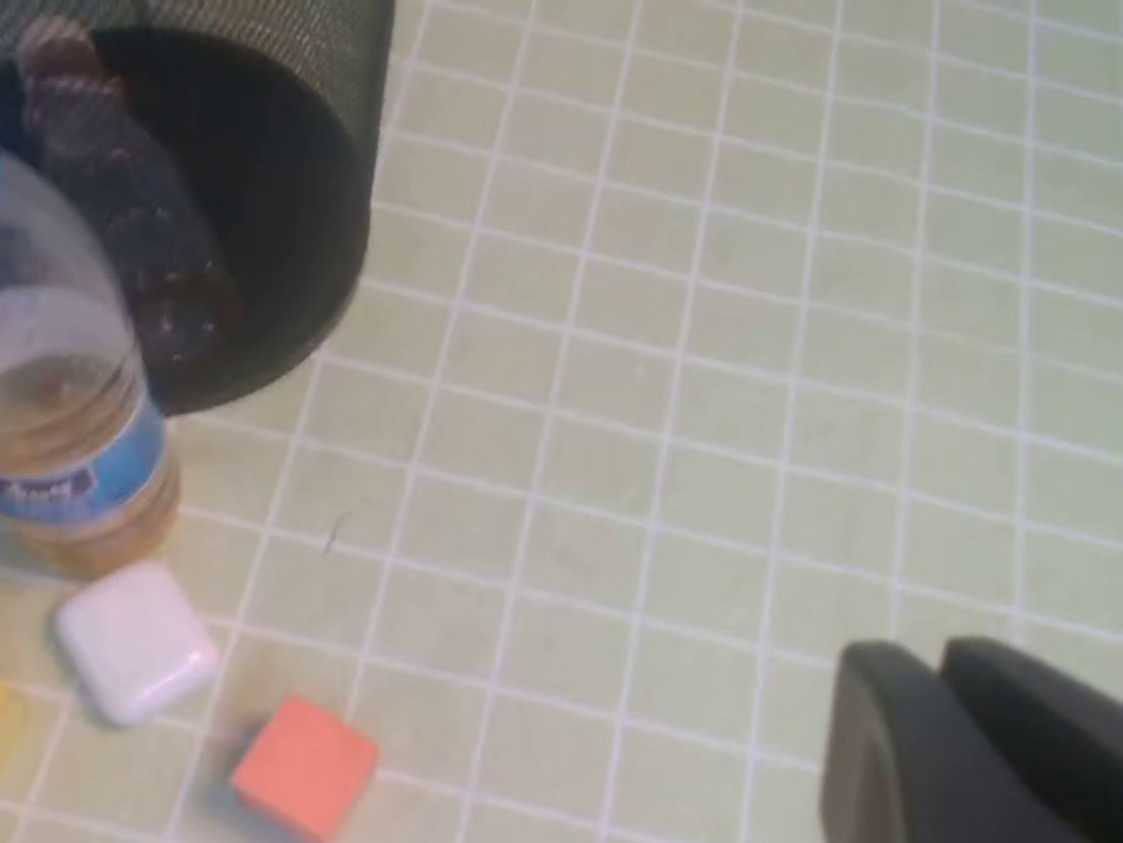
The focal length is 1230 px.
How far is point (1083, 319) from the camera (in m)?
0.629
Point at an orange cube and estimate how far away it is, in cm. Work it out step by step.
Position in the image: (303, 772)
Edge pixels: (274, 819), (337, 720)
Apparent size = √((337 − 274)² + (819 − 720)²) = 117 px
Physical size ≈ 4.2 cm
Distance from the camera = focal length × physical size ÷ apparent size = 1230 × 4.2 ÷ 117 = 44.2 cm
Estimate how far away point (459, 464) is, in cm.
56.1
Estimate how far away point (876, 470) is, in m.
0.576
